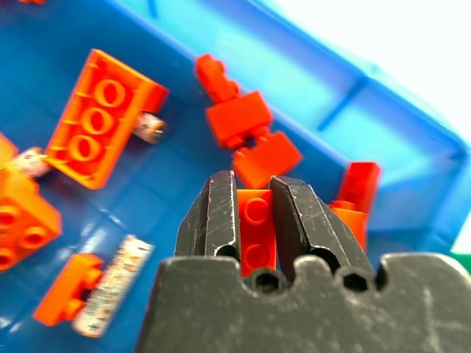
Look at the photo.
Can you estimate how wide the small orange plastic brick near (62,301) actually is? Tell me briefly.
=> Around 0.6 in, I'd say.
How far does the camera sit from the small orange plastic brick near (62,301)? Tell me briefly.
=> Maybe 5.1 in.
